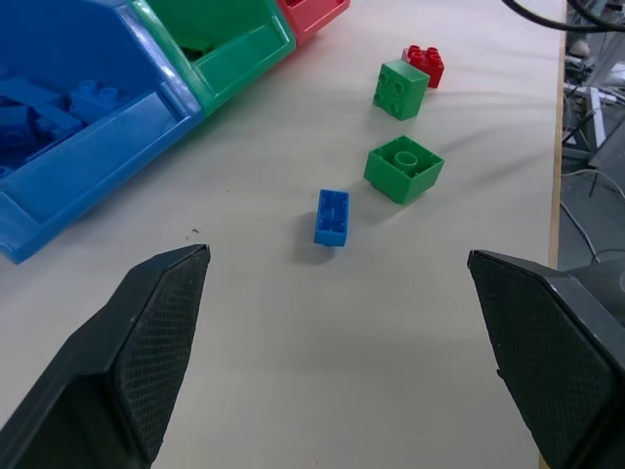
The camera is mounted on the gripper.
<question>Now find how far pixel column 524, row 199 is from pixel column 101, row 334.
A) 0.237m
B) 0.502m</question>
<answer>A) 0.237m</answer>
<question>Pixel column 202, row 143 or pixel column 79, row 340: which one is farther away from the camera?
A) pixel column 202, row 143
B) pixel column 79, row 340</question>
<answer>A) pixel column 202, row 143</answer>
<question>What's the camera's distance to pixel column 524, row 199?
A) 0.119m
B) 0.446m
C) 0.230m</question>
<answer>C) 0.230m</answer>
